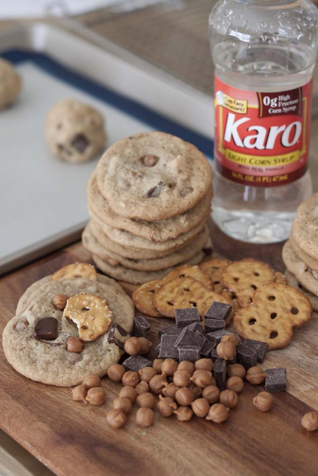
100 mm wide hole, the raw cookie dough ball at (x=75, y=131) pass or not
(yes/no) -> Yes.
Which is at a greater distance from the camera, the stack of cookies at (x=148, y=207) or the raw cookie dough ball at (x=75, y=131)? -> raw cookie dough ball
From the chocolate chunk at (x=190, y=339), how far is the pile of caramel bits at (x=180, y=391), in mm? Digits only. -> 36
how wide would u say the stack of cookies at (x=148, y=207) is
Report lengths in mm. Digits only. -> 80
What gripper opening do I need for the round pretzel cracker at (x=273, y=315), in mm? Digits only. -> 49
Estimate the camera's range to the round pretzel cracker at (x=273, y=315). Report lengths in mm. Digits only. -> 619
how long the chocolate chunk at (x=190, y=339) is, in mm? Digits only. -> 17
